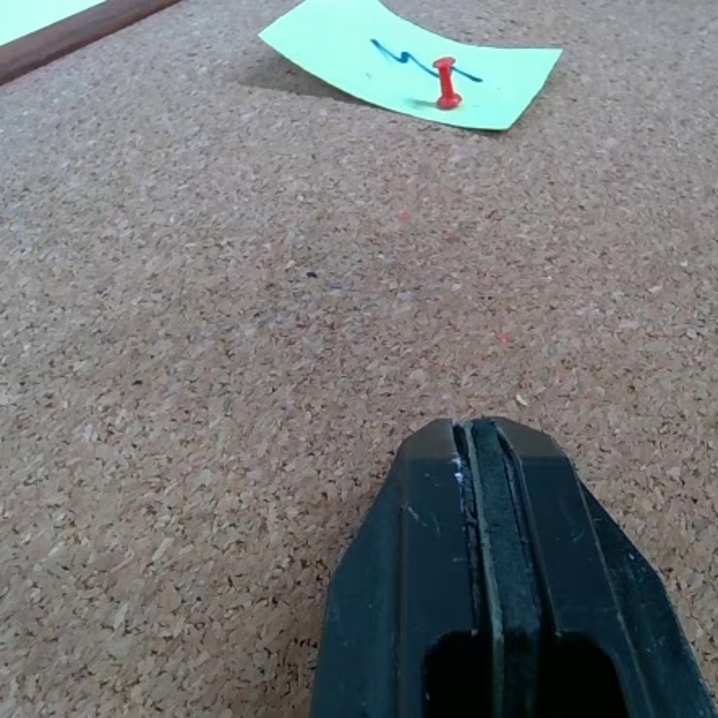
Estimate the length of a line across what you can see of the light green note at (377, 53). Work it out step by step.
True span ~ 8.3 cm
Edge pixels: (270, 24), (533, 95)
Span in the image = sqrt((533 - 270)**2 + (95 - 24)**2) = 272 px
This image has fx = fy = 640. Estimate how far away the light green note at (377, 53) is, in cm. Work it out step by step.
Depth = focal length * true span / span in the image = 640 * 8.3 / 272 = 19.5 cm
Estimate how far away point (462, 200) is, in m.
0.156
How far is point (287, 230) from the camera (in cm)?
14.7
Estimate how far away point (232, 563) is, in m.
0.095
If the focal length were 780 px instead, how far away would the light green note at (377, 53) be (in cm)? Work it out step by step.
Depth = focal length * true span / span in the image = 780 * 8.3 / 272 = 23.8 cm
